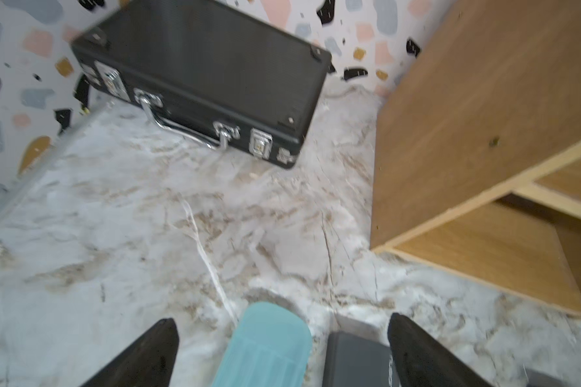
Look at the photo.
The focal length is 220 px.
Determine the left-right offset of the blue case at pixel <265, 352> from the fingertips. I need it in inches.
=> Left: 0.7 in
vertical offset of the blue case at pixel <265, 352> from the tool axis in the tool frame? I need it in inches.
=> Down: 5.0 in
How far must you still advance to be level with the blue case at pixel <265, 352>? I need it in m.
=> Approx. 0.065 m
